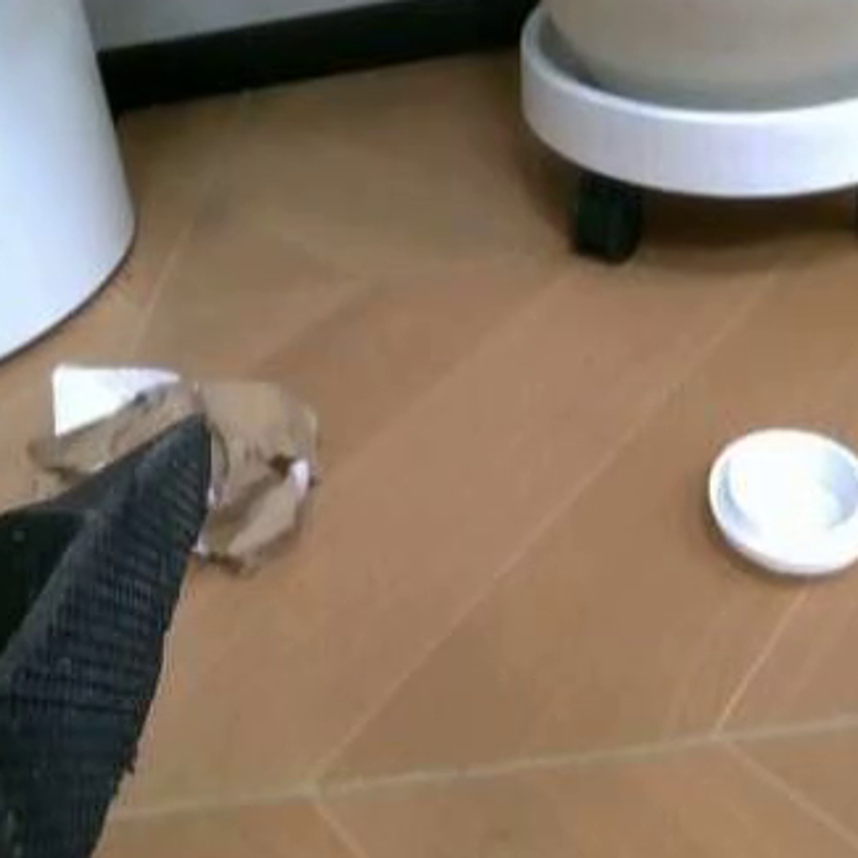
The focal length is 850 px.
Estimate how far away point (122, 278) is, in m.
0.807
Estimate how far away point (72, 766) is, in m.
0.086
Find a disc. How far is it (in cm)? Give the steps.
Location: (795, 500)
Edges: (795, 429), (795, 576)
Apparent span = 576 - 429 = 147 px
True span ≈ 8.6 cm
Depth = focal length · true span / apparent span = 850 · 8.6 / 147 = 49.7 cm
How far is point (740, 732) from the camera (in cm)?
41.3
